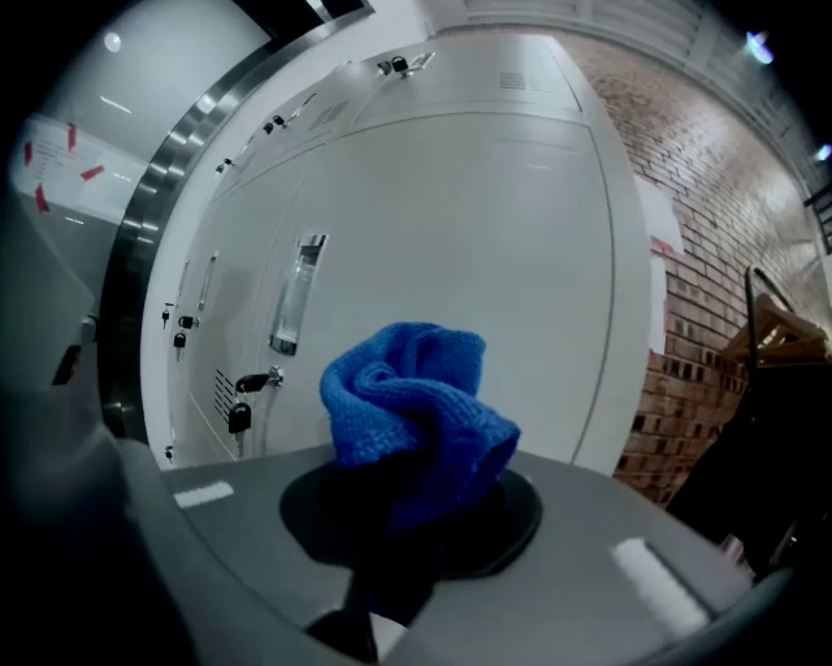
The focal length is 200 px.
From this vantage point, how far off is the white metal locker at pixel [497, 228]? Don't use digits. One hundred six millimetres
